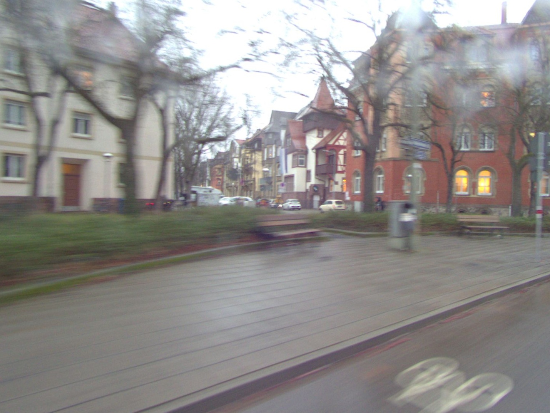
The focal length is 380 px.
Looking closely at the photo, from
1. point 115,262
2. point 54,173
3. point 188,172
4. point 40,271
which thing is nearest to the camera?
point 40,271

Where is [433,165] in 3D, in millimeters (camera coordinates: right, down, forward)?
(14809, -3662, 35280)

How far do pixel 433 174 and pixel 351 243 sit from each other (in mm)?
27666

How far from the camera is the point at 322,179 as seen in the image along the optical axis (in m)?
57.9

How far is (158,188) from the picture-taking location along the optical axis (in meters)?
25.2

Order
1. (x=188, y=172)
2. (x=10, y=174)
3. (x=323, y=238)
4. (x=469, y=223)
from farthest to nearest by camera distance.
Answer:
(x=188, y=172) → (x=10, y=174) → (x=469, y=223) → (x=323, y=238)

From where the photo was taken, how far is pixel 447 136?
35270 mm

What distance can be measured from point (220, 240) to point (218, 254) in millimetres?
568

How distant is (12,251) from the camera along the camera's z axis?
16.7ft

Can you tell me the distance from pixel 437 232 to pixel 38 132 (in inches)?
909

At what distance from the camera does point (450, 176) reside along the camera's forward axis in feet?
106

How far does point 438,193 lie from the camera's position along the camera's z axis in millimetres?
35293

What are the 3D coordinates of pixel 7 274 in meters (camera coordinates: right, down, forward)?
(-3.40, 0.83, 4.94)

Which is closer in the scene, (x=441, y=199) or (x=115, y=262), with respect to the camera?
(x=115, y=262)

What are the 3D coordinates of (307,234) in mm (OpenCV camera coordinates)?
(983, 813, 11361)

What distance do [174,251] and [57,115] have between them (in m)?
17.1

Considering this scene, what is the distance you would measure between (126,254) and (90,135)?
877 inches

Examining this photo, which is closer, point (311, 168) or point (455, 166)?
point (455, 166)

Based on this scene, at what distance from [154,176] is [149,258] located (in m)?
23.2

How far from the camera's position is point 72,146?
2499 centimetres

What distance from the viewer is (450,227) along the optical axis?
15651mm

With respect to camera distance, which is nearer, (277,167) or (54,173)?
(54,173)

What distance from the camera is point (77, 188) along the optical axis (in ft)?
85.2
